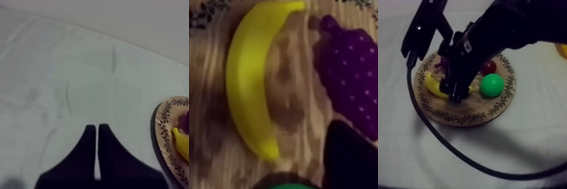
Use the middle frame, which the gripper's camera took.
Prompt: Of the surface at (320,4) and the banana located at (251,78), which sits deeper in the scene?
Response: the surface at (320,4)

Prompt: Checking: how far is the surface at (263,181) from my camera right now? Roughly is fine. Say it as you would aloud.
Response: twenty-nine centimetres

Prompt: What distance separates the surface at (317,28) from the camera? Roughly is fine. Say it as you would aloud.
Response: thirty-one centimetres

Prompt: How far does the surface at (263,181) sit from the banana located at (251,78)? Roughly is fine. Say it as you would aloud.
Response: ten centimetres

